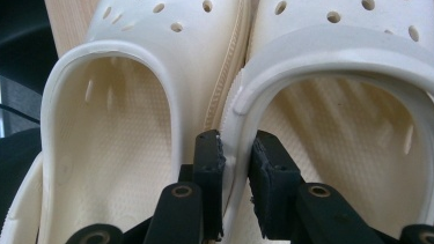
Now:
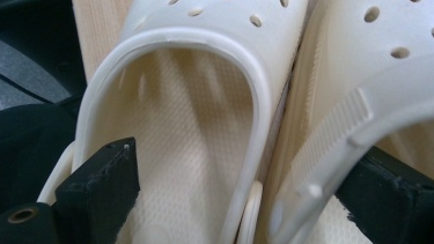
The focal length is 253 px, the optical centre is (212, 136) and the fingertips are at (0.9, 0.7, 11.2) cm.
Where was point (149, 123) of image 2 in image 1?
[117, 128]
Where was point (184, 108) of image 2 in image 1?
[146, 111]
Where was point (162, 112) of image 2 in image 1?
[128, 118]
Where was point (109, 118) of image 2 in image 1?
[75, 126]
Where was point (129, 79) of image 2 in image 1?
[96, 91]
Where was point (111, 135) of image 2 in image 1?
[81, 142]
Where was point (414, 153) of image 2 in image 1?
[354, 125]
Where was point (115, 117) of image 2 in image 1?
[83, 126]
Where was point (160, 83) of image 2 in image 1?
[125, 93]
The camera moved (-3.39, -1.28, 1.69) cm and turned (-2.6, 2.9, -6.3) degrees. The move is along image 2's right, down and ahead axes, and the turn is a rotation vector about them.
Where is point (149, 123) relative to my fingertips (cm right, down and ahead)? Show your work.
In image 1: (117, 128)
Lens distortion: small
With the camera's turn undone = (117, 128) rotated by (2.6, -2.9, 6.3) degrees = (104, 105)
Parallax in x = 104 - 149 = -45 px
Pixels from centre = 104 - 212 = -108 px
Depth = (focal length · move right - pixels from centre · move ahead) / parallax = (253 · (-3.39) - (-108) · 1.69) / (-45) = (-857.67 - (-182.52)) / (-45) = -675.15 / (-45) = 15.0 cm
Right of the camera = (x - centre x) · depth / focal length = (149 - 212) · 15.0 / 253 = -3.7 cm
Down from the camera = (y - centre y) · depth / focal length = (123 - 136) · 15.0 / 253 = -0.8 cm
Offset = (right, down, depth) - fingertips = (-3.7, -0.8, 15.0) - (0.9, 0.7, 11.2) = (-4.6, -1.5, 3.8) cm
Would the fingertips close on that exact spot? no
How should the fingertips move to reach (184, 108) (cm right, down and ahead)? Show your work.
In image 1: (146, 111)
Lens distortion: small
With the camera's turn undone = (146, 111) rotated by (2.6, -2.9, 6.3) degrees = (136, 91)
Parallax in x = 136 - 184 = -48 px
Pixels from centre = 136 - 212 = -76 px
Depth = (focal length · move right - pixels from centre · move ahead) / parallax = (253 · (-3.39) - (-76) · 1.69) / (-48) = (-857.67 - (-128.44)) / (-48) = -729.23 / (-48) = 15.2 cm
Right of the camera = (x - centre x) · depth / focal length = (184 - 212) · 15.2 / 253 = -1.7 cm
Down from the camera = (y - centre y) · depth / focal length = (108 - 136) · 15.2 / 253 = -1.7 cm
Offset = (right, down, depth) - fingertips = (-1.7, -1.7, 15.2) - (0.9, 0.7, 11.2) = (-2.6, -2.4, 4.0) cm
Would the fingertips close on that exact spot? no
